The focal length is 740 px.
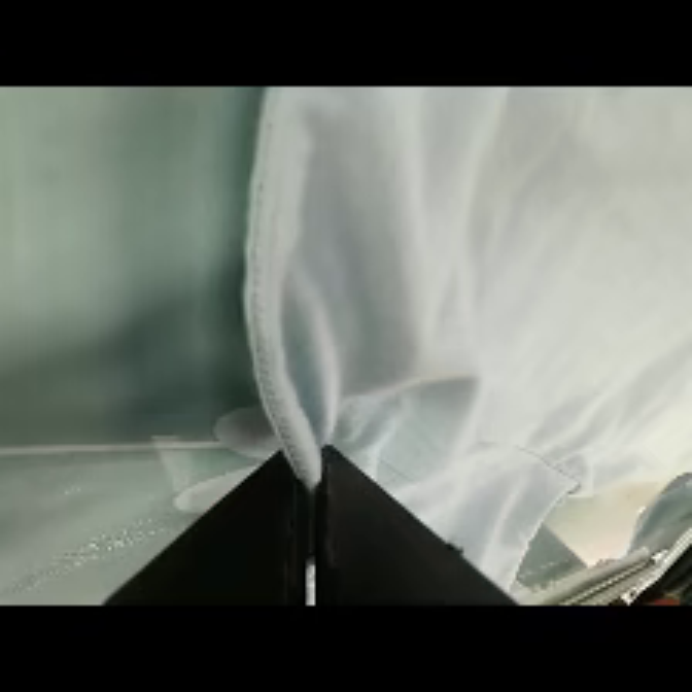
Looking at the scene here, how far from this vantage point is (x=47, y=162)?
0.098 m

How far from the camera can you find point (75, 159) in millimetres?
100

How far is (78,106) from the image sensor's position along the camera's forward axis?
0.315 feet

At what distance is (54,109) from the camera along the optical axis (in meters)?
0.095

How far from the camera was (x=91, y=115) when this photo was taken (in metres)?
0.097

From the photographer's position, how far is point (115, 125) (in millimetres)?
100

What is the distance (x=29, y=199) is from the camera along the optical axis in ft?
0.327

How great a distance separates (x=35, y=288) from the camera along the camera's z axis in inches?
4.26
